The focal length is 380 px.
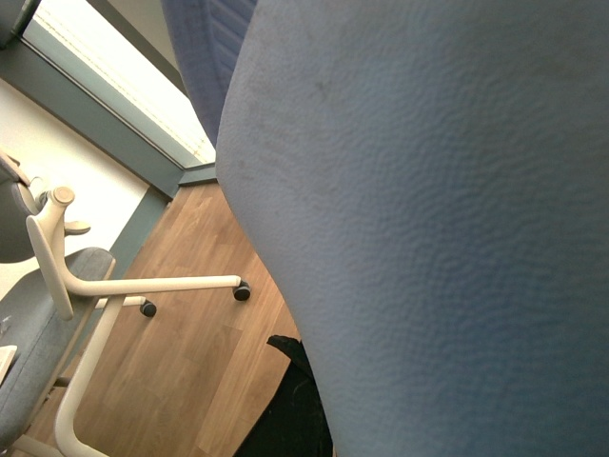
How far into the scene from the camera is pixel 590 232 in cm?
6.4

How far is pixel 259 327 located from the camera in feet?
3.11

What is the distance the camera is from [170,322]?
1193mm

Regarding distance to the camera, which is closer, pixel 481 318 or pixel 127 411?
pixel 481 318

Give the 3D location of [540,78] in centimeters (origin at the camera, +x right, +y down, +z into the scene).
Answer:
(4.3, -2.8, 6.9)

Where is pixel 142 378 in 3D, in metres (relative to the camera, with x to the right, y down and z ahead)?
(-0.474, 0.422, 1.105)

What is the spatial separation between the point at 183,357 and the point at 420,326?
3.592 ft

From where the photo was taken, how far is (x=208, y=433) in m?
0.85

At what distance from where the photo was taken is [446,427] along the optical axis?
0.07 metres

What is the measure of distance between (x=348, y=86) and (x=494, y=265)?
4.9cm

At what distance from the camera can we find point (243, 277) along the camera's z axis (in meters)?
1.11

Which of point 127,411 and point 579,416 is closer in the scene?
point 579,416

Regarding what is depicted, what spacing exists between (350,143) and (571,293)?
51 millimetres

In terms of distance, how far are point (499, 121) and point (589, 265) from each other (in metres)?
0.03

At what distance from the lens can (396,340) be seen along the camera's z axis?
7.8 cm

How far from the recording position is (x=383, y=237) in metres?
0.08

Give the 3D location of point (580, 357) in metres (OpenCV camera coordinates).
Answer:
(0.046, 0.020, 0.062)

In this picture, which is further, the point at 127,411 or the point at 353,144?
the point at 127,411

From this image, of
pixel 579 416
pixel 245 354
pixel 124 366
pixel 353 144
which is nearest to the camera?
pixel 579 416

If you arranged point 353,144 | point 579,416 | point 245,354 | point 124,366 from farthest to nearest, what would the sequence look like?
point 124,366 → point 245,354 → point 353,144 → point 579,416

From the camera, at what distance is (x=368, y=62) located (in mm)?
82
